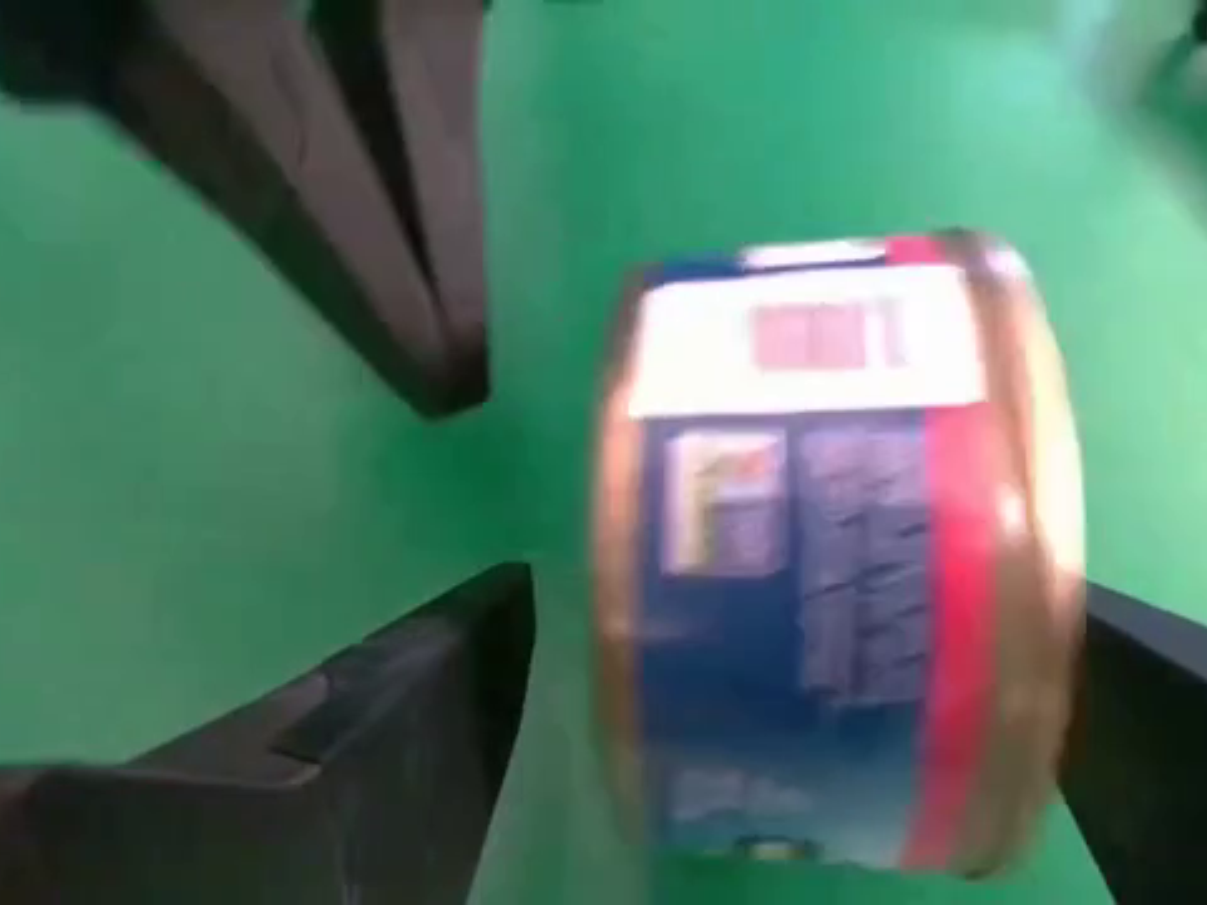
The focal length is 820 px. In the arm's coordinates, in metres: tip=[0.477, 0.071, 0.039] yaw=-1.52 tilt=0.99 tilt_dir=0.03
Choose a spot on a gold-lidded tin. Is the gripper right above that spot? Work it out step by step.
Gold-lidded tin: at (838, 476)
Where the gripper would land: (774, 594)
Offset right in the image ≈ 0.001 m
Offset up in the image ≈ -0.008 m, ignoring height (the point only appears above the landing spot because of the viewpoint)
Image right, in the arm's axes = (cos(yaw), sin(yaw)) = (cos(-1.52), sin(-1.52)) = (0.051, -0.999)
Image up, in the arm's axes = (-sin(yaw), cos(yaw)) = (0.999, 0.051)
Move = offset right × image right + offset up × image up = 0.001 × (0.051, -0.999) + (-0.008) × (0.999, 0.051) = (-0.008, -0.001) m
Target = tip + move = (0.477, 0.071) + (-0.008, -0.001) = (0.469, 0.070) m
Distance to move = √((-0.008)² + (-0.001)²) = 0.008 m
Lined up (within 0.02 m)? 0.008 < 0.02, so yes
